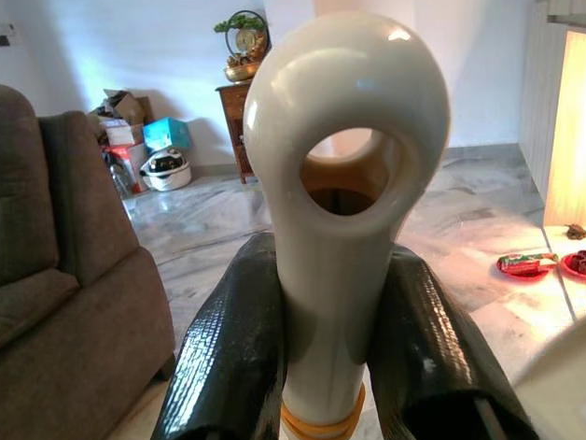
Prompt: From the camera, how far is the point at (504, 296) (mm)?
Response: 1170mm.

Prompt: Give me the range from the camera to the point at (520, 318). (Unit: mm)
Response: 1080mm.

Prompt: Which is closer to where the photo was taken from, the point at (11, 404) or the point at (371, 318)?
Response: The point at (371, 318).

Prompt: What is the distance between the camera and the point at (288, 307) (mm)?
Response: 72mm.

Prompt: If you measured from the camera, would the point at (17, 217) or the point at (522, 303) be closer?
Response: The point at (17, 217).

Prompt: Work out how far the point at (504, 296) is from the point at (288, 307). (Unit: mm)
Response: 1300mm.

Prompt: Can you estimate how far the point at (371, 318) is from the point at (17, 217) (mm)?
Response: 877mm.

